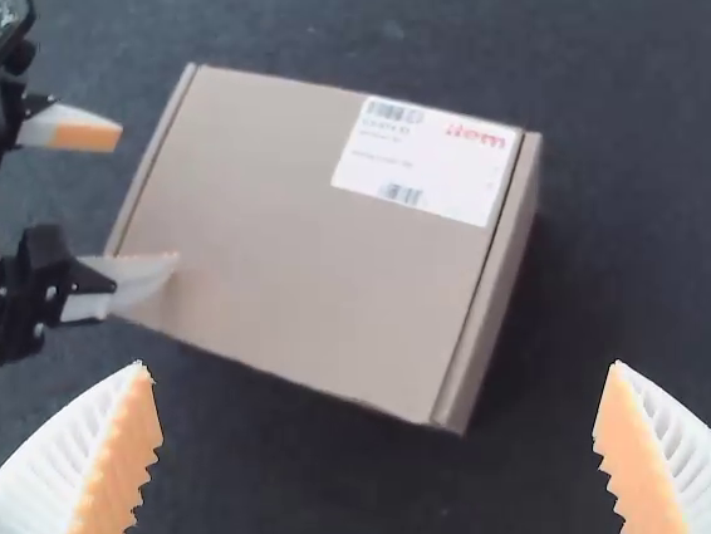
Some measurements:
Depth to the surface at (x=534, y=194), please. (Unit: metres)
Roughly 0.318 metres.
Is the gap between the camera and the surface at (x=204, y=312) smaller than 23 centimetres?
No
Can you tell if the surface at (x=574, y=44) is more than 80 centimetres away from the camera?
No
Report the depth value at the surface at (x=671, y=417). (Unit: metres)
Around 0.113 metres.
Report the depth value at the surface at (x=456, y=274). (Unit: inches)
10.5 inches or so.
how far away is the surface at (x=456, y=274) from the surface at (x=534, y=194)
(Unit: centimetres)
Estimated: 7.8 centimetres.
